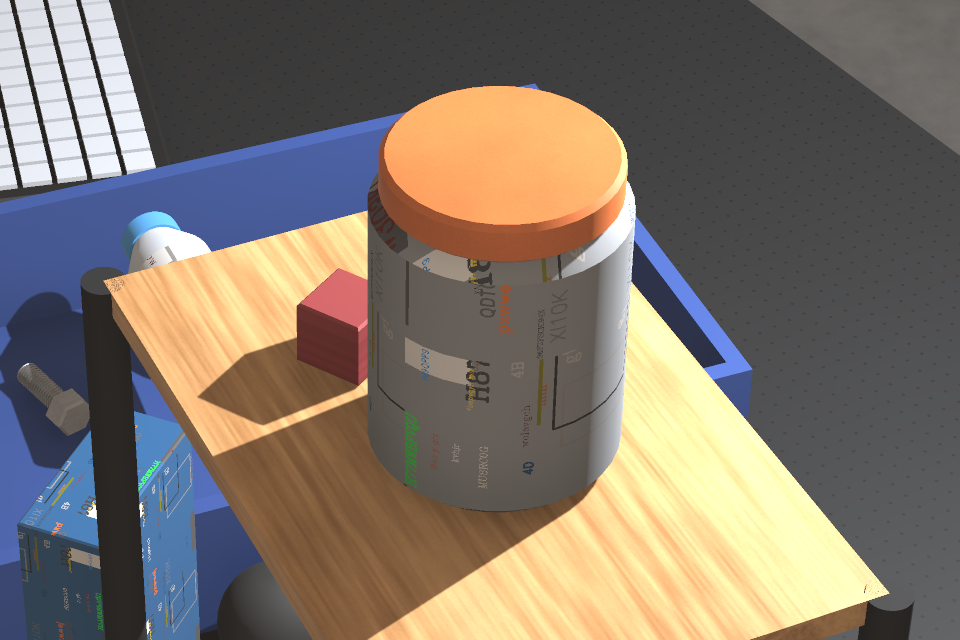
Between the jar at (498, 298) and the bolt at (56, 399), the nearer to the camera turns out to be the jar.
The depth at point (617, 96) is 1.9 m.
The depth at the cube at (335, 327) is 1.1 m.
Measured from the camera, point (85, 571) is 1.3 m away.
The estimated distance from the jar at (498, 298) to the bolt at (56, 399) is 0.6 m.
From the cube at (335, 327) to point (940, 81) it is 2.3 m.
Point (205, 523) lies at roughly 1.5 m from the camera.
